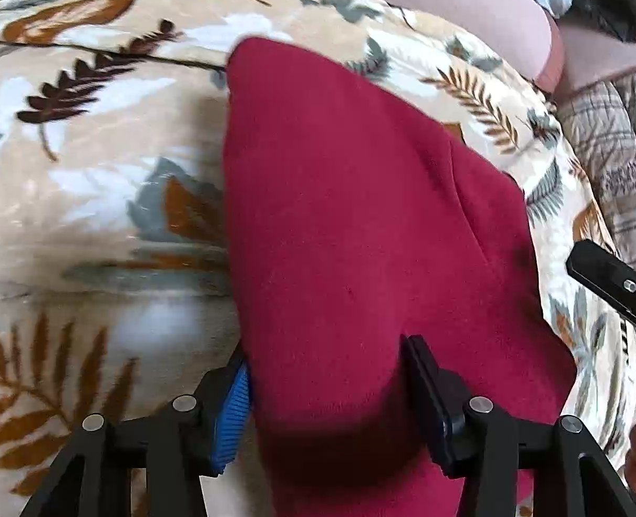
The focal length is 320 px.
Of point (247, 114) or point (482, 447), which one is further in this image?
point (247, 114)

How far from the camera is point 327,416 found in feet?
0.308

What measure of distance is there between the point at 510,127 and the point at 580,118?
0.304 metres

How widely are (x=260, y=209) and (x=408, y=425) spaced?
9.4 centimetres

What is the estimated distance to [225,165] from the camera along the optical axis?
5.11 inches

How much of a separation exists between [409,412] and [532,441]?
1.90 inches

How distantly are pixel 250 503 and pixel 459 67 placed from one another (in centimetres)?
50.6

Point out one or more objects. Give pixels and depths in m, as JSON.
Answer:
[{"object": "leaf-patterned blanket", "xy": [73, 184], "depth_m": 0.146}, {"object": "dark red fleece garment", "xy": [362, 237], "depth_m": 0.122}]

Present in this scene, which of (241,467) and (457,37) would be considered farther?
(457,37)

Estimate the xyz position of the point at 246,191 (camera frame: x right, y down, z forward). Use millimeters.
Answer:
(-27, -25, 119)

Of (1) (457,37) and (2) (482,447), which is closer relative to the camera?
(2) (482,447)

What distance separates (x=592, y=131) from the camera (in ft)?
1.463

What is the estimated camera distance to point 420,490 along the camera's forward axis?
0.094 m

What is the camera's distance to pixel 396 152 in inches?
6.44

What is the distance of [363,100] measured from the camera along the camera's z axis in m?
0.166

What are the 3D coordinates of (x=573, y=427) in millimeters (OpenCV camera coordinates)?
(67, 45, 57)

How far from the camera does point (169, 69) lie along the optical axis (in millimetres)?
204

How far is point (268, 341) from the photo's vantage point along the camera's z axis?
10.1 centimetres
